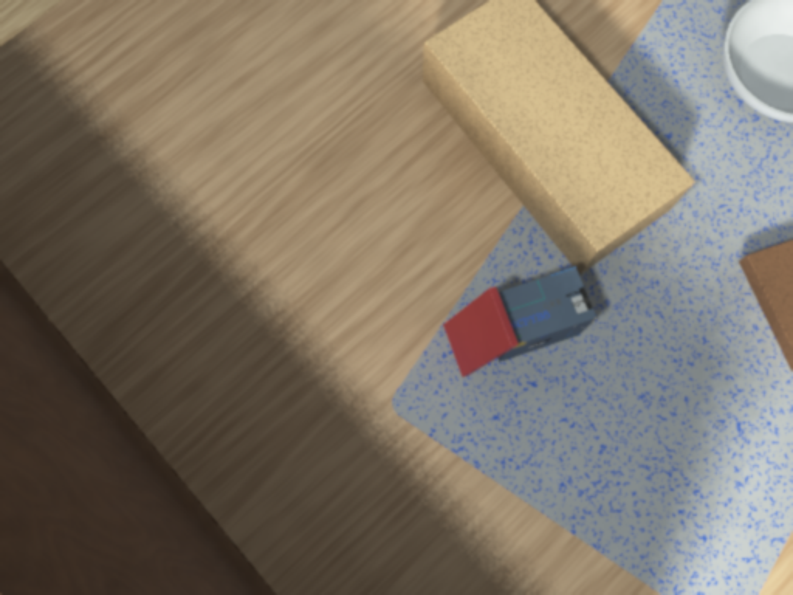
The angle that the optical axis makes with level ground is 75 degrees.
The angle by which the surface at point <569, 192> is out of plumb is 90 degrees.
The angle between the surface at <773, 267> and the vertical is 90 degrees.
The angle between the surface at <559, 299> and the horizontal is 0 degrees.
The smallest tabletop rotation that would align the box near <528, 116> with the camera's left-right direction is 54 degrees.
